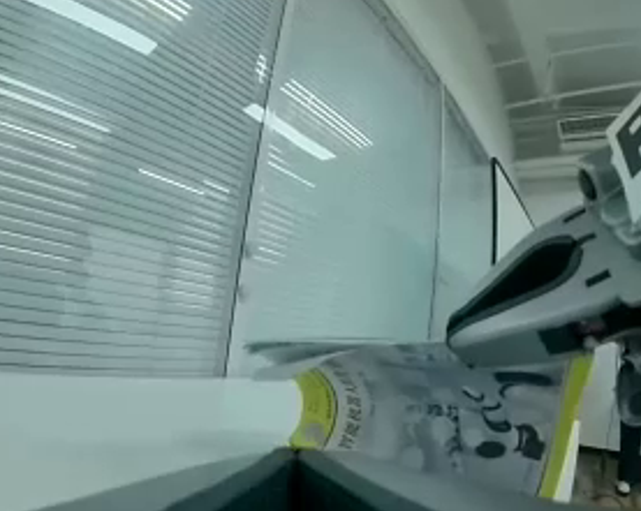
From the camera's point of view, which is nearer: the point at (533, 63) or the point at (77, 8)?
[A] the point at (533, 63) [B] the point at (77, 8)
[B]

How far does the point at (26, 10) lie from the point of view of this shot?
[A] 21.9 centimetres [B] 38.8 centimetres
[B]

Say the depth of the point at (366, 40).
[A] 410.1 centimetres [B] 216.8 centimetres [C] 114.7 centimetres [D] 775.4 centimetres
[C]

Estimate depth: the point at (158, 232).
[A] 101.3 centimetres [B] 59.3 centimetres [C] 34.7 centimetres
[B]

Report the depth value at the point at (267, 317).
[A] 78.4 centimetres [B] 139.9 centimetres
[A]

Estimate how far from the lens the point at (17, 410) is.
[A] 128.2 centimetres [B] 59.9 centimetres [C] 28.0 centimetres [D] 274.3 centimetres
[C]

